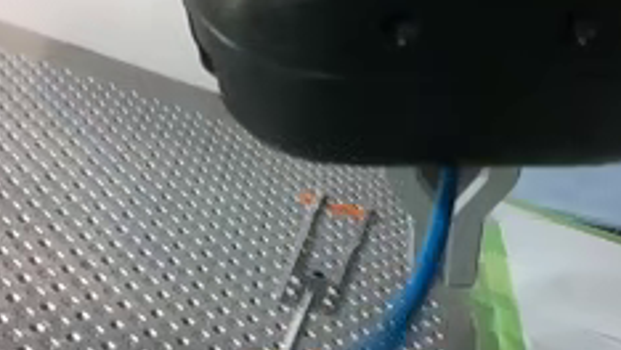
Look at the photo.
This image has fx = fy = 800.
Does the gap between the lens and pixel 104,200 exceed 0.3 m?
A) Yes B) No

A) Yes

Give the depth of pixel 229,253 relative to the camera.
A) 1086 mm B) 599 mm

B) 599 mm

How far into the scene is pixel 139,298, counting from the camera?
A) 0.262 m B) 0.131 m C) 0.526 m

C) 0.526 m

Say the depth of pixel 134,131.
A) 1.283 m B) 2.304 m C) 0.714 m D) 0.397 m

C) 0.714 m

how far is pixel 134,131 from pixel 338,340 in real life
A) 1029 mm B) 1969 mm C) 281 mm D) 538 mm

C) 281 mm

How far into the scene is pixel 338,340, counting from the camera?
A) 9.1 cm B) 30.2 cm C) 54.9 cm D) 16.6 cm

C) 54.9 cm

